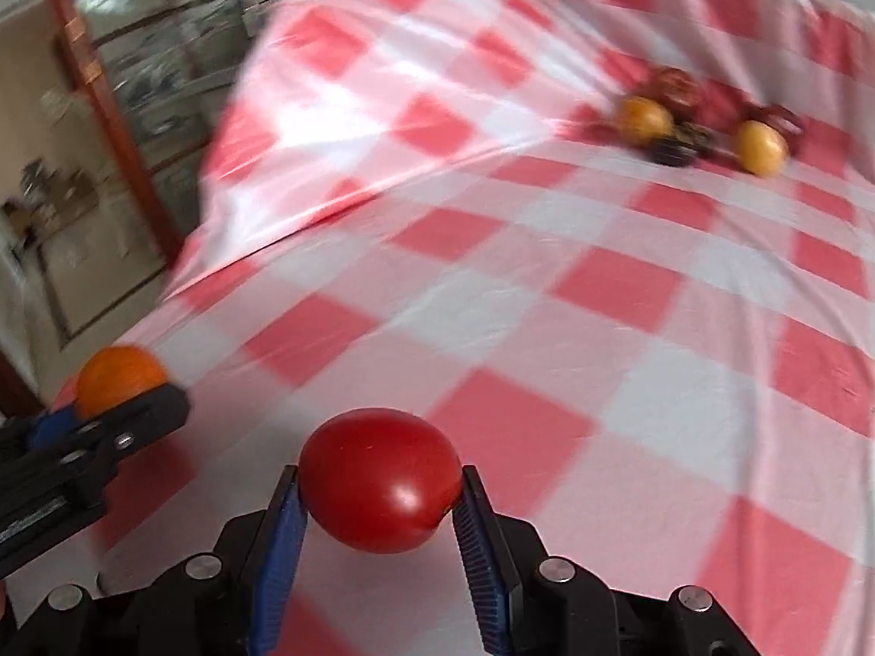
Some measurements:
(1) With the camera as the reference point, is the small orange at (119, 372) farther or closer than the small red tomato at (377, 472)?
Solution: farther
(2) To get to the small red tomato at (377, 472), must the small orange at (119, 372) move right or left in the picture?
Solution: right
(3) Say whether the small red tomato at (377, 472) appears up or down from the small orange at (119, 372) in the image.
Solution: down
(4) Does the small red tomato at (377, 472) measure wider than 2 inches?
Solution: no
